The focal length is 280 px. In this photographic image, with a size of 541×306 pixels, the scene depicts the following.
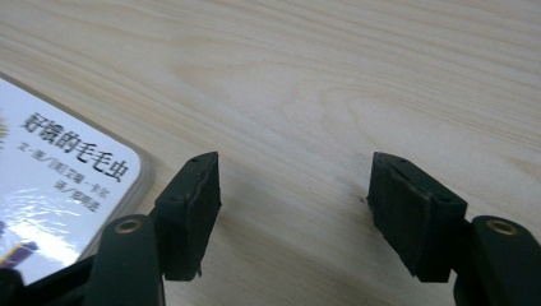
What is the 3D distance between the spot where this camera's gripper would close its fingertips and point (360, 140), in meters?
0.03

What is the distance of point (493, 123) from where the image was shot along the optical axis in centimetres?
12.0

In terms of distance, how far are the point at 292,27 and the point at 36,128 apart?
128mm

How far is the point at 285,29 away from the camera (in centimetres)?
14.8

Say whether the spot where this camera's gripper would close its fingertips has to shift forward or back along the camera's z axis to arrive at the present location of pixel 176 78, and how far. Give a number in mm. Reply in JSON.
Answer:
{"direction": "forward", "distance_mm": 26}

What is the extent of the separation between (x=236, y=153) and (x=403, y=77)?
0.09m

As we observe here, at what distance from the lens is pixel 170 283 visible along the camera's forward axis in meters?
0.10

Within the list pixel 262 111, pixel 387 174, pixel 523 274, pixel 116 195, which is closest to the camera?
pixel 523 274

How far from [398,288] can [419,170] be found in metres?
0.05

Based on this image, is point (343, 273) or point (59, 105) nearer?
point (343, 273)

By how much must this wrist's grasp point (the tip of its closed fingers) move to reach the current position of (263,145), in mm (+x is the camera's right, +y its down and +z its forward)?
(-12, -9, 8)

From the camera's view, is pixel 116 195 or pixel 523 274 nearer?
pixel 523 274

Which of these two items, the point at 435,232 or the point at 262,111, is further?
the point at 262,111

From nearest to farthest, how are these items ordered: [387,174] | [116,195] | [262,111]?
[387,174], [116,195], [262,111]

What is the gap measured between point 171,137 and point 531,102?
162 mm

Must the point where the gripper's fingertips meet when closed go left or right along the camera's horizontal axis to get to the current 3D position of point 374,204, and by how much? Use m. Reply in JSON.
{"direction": "right", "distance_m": 0.029}

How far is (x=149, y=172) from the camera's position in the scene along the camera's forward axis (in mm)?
114

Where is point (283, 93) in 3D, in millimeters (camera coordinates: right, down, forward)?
(7, -28, 131)

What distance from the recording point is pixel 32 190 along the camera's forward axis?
0.342 ft

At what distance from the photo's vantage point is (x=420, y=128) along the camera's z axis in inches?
4.75

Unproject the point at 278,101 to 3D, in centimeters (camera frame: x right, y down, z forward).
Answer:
(0.4, -2.4, 12.9)

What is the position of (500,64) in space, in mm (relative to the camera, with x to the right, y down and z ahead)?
(111, -43, 132)

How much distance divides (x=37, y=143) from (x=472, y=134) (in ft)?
0.59

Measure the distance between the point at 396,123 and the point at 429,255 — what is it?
70 millimetres

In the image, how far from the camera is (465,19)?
0.476 feet

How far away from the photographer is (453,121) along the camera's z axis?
0.398ft

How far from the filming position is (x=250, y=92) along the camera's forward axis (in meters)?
0.13
